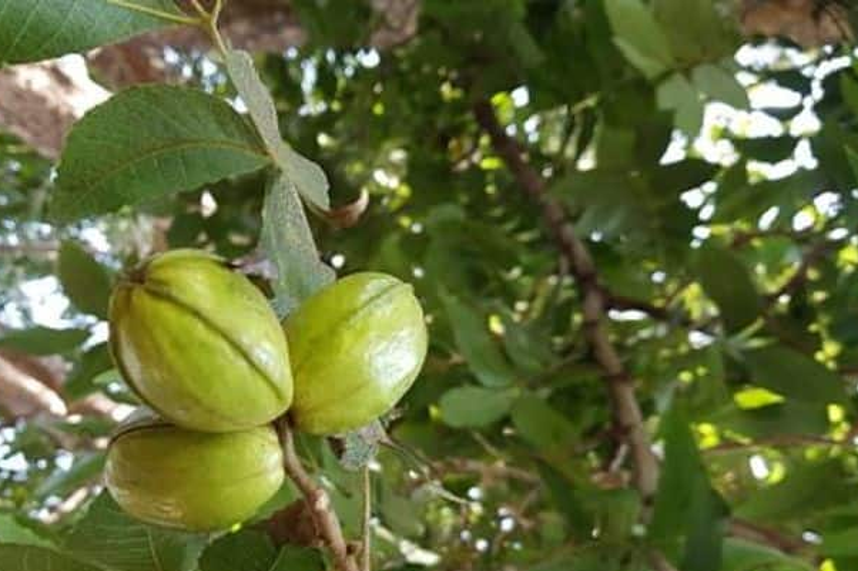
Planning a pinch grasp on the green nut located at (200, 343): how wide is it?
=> about 32 mm
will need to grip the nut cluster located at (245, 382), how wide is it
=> about 69 mm
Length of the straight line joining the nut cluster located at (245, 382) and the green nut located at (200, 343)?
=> about 12 mm
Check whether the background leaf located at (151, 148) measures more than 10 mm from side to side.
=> yes
